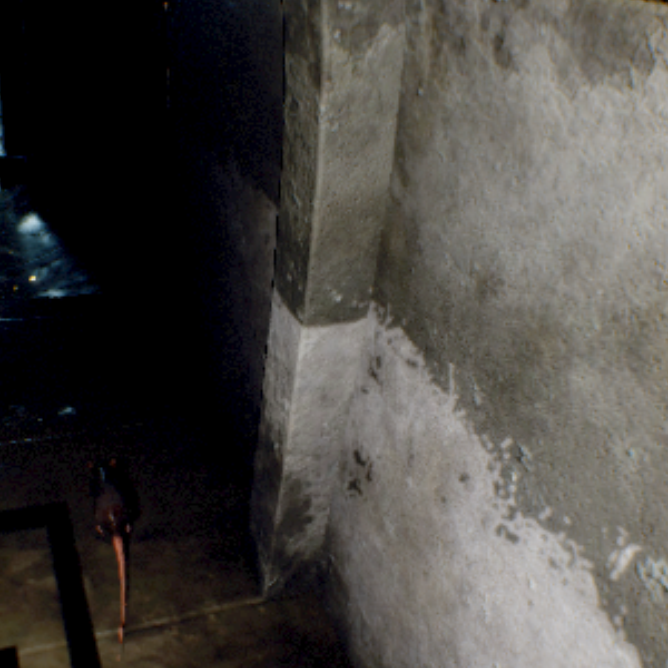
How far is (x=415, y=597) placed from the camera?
2.15 meters

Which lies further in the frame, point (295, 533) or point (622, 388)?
point (295, 533)

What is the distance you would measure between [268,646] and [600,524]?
159 cm

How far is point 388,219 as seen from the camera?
2086 millimetres

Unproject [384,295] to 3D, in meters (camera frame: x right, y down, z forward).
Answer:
(0.14, -0.10, 2.16)

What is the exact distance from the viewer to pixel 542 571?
1.63m

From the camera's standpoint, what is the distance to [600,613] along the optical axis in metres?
1.48

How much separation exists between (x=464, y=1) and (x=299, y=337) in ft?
3.28

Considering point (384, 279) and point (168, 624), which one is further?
point (168, 624)

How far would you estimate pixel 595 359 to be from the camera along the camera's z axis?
1.44 metres

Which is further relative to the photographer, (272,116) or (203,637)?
(272,116)

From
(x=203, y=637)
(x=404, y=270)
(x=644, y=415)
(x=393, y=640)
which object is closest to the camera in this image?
(x=644, y=415)

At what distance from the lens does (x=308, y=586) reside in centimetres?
285

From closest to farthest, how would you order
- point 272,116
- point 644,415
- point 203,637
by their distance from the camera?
point 644,415, point 203,637, point 272,116

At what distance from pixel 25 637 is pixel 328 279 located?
5.60ft

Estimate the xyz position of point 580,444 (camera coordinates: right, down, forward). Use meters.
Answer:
(0.50, 0.23, 1.49)

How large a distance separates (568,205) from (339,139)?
27.5 inches

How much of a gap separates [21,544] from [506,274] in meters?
2.27

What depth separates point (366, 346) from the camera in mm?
2294

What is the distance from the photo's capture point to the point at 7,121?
805 cm

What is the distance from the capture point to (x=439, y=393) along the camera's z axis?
1.94m

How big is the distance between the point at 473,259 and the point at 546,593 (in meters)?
0.79

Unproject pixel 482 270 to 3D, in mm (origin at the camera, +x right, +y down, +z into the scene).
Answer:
(336, -136, 1726)
